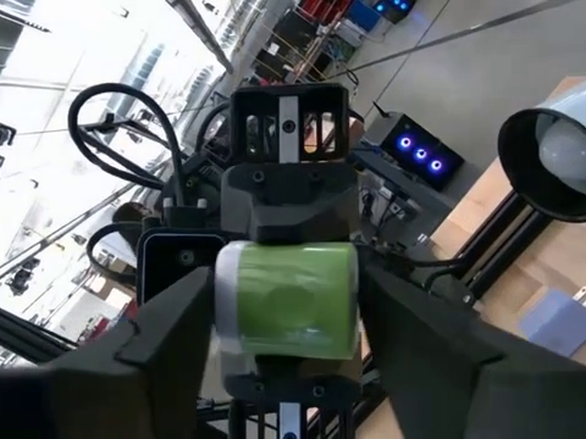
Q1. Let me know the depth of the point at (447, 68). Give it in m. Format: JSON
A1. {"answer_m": 3.5}

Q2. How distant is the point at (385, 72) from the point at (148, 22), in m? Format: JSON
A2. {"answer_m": 2.9}

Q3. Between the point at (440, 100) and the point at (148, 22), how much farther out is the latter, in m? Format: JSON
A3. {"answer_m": 1.3}

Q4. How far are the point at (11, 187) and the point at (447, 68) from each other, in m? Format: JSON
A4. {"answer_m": 4.2}

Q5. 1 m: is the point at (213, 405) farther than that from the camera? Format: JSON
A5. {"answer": false}

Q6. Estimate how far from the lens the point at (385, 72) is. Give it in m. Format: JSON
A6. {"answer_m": 5.0}

